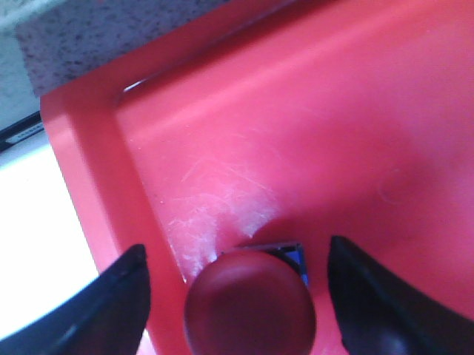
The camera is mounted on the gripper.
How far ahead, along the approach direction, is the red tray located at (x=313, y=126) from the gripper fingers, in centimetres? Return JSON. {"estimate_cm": 8.3}
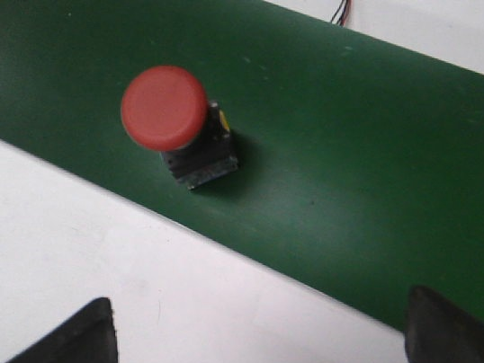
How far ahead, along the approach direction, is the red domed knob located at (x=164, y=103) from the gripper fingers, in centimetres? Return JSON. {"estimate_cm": 9.9}
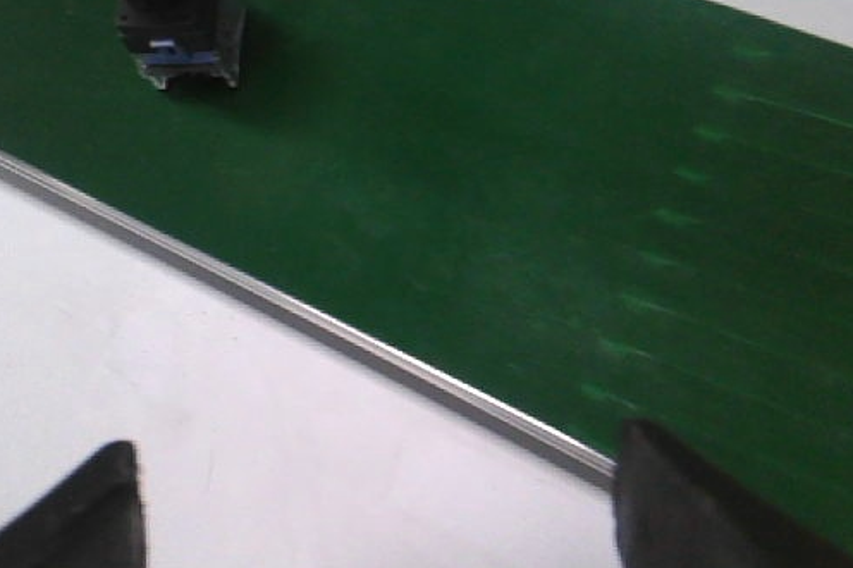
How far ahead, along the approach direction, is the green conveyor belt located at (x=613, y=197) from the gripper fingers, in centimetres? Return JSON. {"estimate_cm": 15.2}
